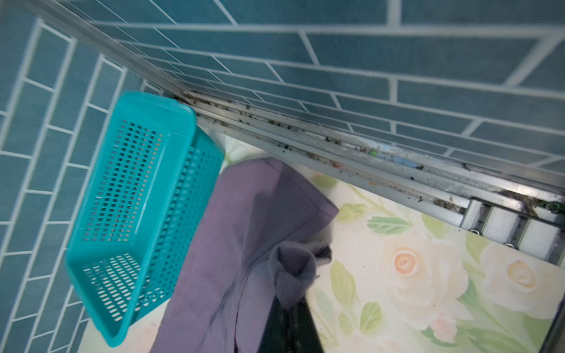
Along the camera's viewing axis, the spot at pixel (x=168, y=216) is 30 centimetres out.
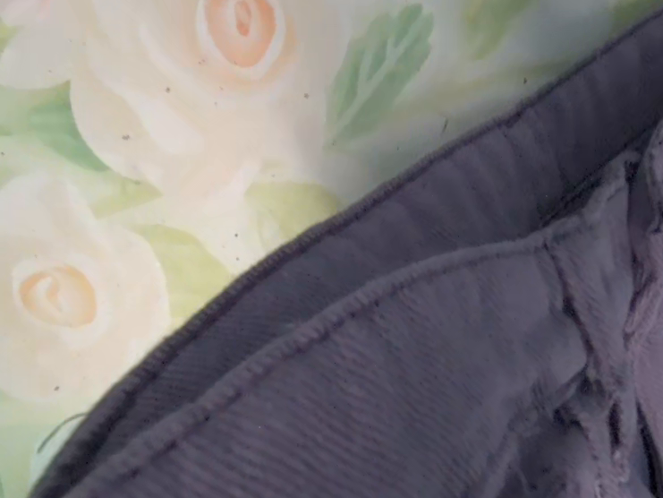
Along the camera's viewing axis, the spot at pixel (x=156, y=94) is 20 centimetres out.
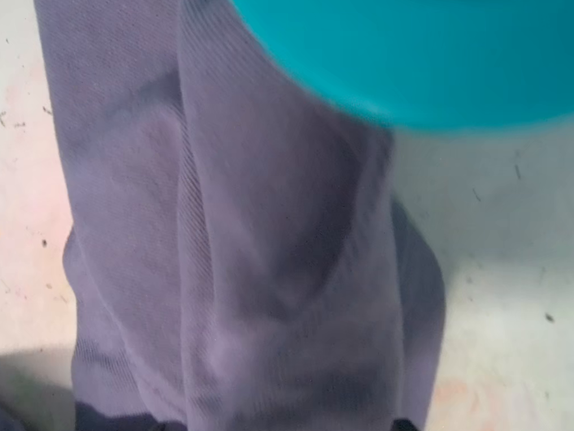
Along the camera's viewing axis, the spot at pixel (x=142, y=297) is 15 centimetres out.
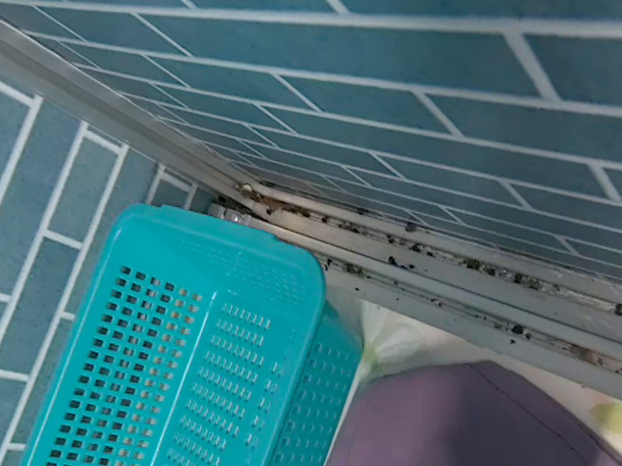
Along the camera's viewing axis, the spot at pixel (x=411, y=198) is 45 centimetres out.
